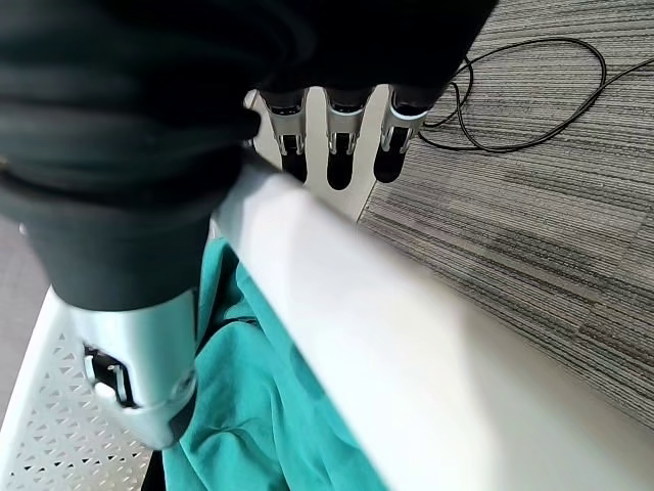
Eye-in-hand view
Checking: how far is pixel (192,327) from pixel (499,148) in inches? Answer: 26.5
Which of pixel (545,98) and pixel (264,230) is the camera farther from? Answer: pixel (545,98)
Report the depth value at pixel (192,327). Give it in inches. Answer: 3.3
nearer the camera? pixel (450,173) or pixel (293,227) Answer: pixel (293,227)
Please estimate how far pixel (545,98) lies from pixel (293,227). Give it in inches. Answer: 27.2
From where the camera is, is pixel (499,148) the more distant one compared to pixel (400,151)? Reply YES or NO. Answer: YES
